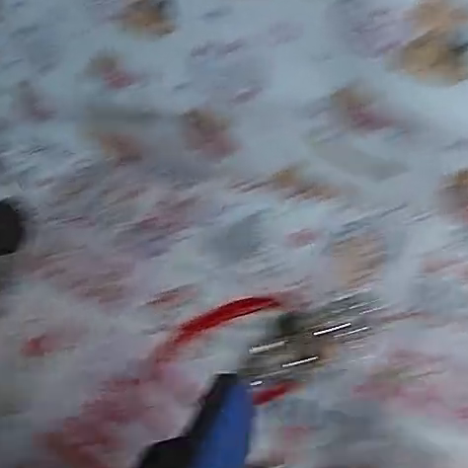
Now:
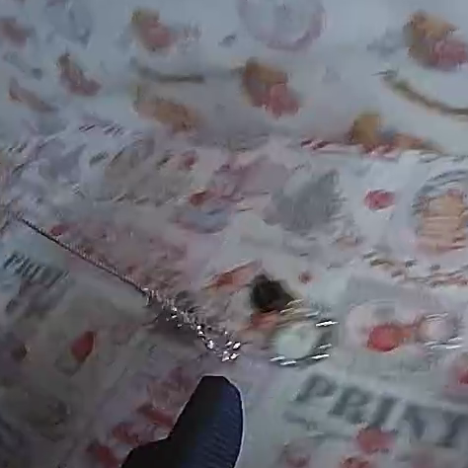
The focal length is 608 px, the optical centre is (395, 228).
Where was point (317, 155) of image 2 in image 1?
[247, 196]
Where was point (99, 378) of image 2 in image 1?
[50, 376]
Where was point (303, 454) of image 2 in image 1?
hidden
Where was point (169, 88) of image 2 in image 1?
[119, 124]
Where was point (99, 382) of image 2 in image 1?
[50, 380]
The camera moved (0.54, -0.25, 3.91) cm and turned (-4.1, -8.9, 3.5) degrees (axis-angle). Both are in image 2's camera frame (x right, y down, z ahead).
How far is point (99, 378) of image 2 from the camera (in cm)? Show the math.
Same point in image 1: (50, 376)
Lens distortion: too large to triangulate
Estimated depth ~ 18.8 cm
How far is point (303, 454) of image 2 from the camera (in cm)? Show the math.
Same point in image 1: hidden, so can't triangulate
Estimated depth ~ 15.7 cm
